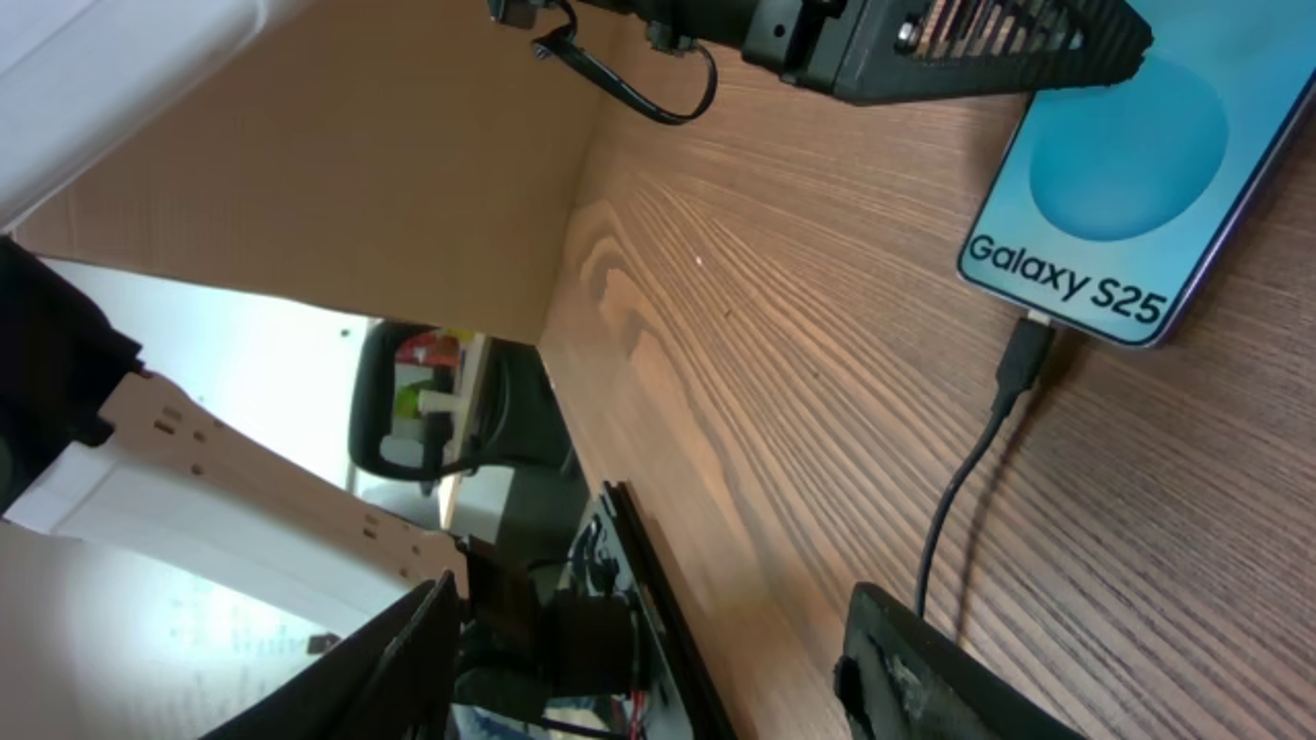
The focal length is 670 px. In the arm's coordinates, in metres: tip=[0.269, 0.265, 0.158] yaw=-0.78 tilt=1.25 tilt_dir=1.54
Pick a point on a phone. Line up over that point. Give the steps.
Phone: at (1144, 155)
Where the gripper would land: (1269, 611)
Offset right in the picture ~ 0.008 m, ignoring height (the point only appears left of the landing spot because of the viewpoint)
Offset up in the picture ~ 0.126 m
Picture right, in the arm's axes = (cos(yaw), sin(yaw)) = (cos(-0.78), sin(-0.78)) = (0.711, -0.703)
Picture up, in the arm's axes = (-sin(yaw), cos(yaw)) = (0.703, 0.711)
Move = offset right * picture right + offset up * picture up = 0.008 * (0.711, -0.703) + 0.126 * (0.703, 0.711) = (0.094, 0.084) m
Target = tip + move = (0.269, 0.265) + (0.094, 0.084) = (0.363, 0.349) m
Distance to move = sqrt(0.094**2 + 0.084**2) = 0.126 m
Lined up already (within 0.02 m)? 0.126 >= 0.02, so no
